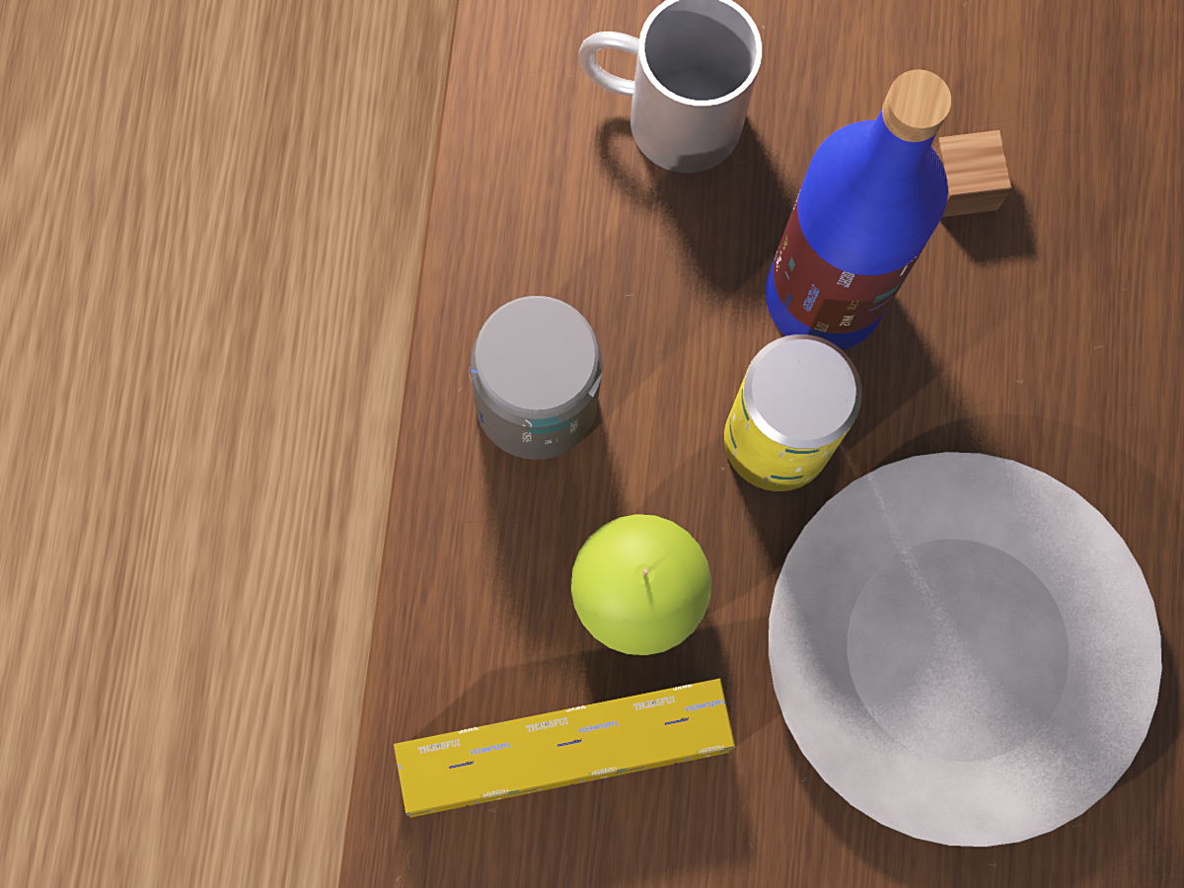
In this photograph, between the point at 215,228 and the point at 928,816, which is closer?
the point at 928,816

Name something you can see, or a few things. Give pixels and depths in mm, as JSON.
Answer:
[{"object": "plate", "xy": [965, 649], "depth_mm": 1149}, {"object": "jar", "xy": [536, 377], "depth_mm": 1073}]

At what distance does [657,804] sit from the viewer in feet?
3.695

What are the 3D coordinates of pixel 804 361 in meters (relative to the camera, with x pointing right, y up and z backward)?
(0.118, 0.046, -1.065)

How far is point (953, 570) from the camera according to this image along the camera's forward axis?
116.0cm

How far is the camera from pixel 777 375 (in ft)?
3.486

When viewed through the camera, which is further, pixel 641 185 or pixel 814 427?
pixel 641 185

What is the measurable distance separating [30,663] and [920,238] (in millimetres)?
1240

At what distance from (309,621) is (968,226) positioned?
971 millimetres

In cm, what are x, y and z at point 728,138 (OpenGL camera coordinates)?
(8.5, 18.9, -118.6)

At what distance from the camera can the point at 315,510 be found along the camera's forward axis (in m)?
1.992

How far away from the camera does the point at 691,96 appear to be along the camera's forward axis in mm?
1227

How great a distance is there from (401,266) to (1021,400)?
100.0 centimetres

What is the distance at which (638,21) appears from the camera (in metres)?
1.242

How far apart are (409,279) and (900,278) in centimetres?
104.6

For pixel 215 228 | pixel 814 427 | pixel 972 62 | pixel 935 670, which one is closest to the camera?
pixel 814 427

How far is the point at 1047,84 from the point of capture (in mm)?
1241

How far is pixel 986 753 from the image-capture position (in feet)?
3.724
